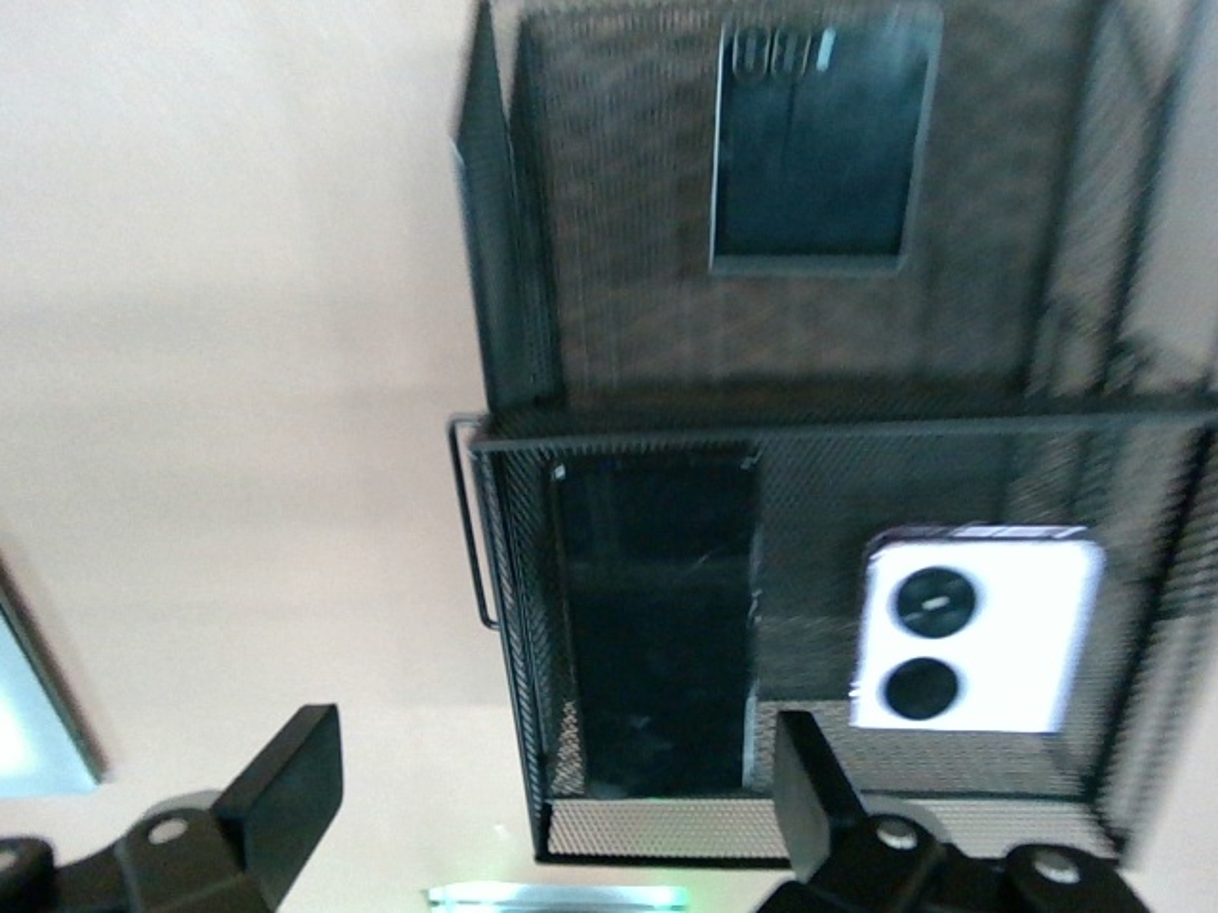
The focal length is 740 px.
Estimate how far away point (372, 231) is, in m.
0.36
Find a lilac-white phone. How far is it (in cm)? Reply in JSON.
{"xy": [981, 630], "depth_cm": 27.1}
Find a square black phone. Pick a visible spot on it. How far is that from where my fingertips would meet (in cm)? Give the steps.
Where the fingertips would meet: at (565, 727), depth ~ 16.4 cm
Square black phone: at (823, 143), depth ~ 25.7 cm
Ahead = object depth - fingertip depth = 25.7 - 16.4 = 9.3 cm
Right of the fingertips ~ 8.4 cm
Down from the fingertips ~ -17.1 cm
Total distance = sqrt(ahead**2 + right**2 + down**2) = sqrt(9.3**2 + 8.4**2 + (-17.1)**2) = 21.2 cm
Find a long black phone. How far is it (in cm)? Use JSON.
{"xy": [657, 617], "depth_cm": 28.3}
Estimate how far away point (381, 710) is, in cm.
48.9
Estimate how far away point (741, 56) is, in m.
0.25
